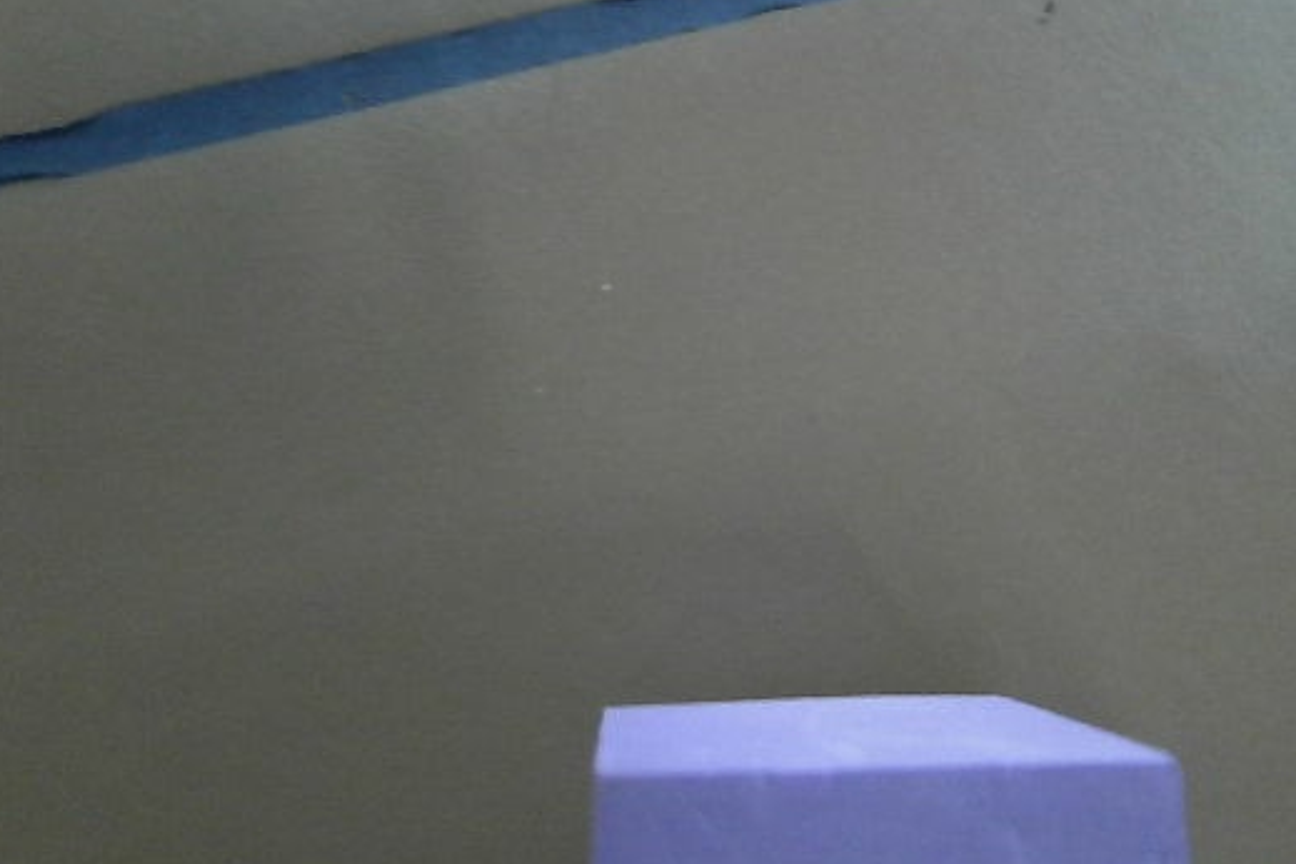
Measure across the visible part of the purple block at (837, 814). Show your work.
True size ≈ 6.4 cm
Endpoints: (595, 814), (1182, 814)
Size in pixels = 1182 - 595 = 587 px
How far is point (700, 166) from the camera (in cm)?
20.6
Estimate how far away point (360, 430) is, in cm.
18.9
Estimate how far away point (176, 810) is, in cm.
17.5
